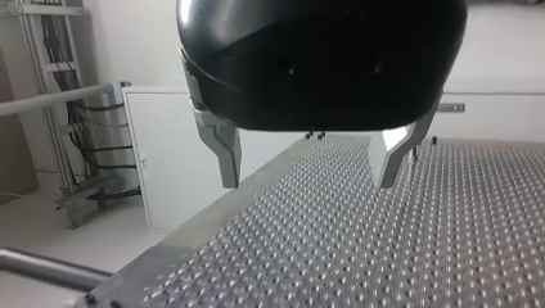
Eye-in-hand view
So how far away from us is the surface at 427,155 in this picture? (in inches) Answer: 28.6 in, roughly.
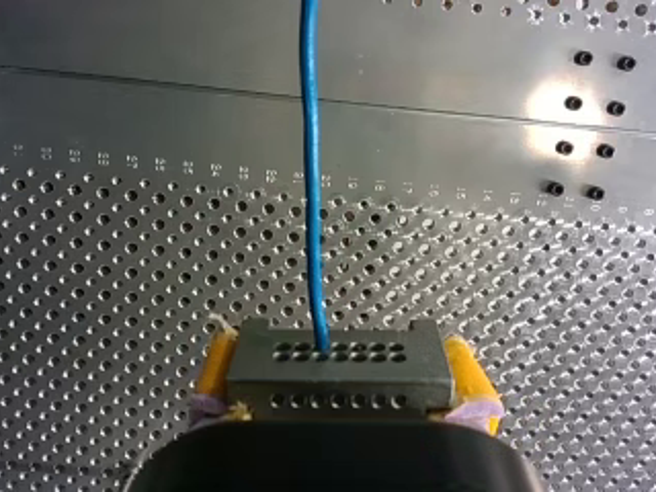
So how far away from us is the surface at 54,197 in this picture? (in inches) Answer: 17.9 in, roughly.
